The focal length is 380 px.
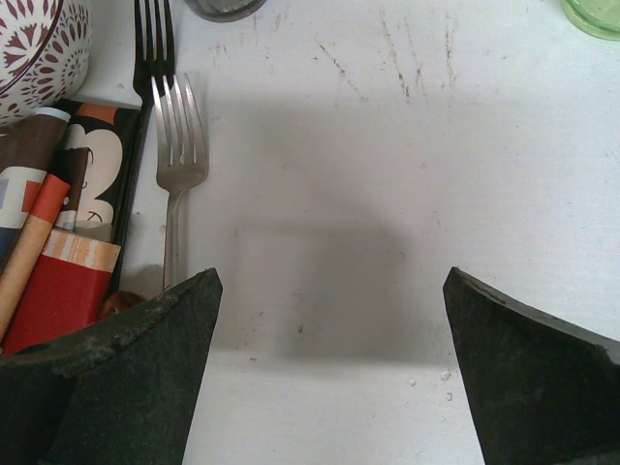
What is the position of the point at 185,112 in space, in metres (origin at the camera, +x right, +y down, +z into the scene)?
(-0.067, -0.065, 0.201)

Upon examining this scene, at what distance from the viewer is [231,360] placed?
17.1cm

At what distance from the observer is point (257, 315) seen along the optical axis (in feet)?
0.573

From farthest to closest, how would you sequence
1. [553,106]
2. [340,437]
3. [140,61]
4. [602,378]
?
[140,61], [553,106], [340,437], [602,378]

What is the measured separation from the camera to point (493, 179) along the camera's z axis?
178mm

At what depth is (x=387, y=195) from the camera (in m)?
0.181

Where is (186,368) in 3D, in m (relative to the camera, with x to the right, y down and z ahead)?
(-0.035, 0.037, 0.105)

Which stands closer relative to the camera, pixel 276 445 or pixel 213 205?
pixel 276 445

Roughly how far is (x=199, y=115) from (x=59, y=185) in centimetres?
7.5

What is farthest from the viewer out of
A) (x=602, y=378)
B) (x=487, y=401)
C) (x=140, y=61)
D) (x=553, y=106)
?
(x=140, y=61)

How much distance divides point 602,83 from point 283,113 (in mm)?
157

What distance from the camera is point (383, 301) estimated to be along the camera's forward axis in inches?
6.70

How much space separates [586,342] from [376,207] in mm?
117

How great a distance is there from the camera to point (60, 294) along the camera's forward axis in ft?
0.539

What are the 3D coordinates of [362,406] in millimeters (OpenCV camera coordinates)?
(22, 73, 161)

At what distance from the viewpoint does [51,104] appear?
180 mm

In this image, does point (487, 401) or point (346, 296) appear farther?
point (346, 296)

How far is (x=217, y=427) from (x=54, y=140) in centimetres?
15.1

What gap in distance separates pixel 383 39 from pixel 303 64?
0.145 feet

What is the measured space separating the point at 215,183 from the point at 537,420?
16.1 centimetres

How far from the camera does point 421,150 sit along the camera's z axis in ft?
0.605

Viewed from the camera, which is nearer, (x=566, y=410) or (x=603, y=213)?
(x=566, y=410)

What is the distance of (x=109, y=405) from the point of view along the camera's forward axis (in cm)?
6.9
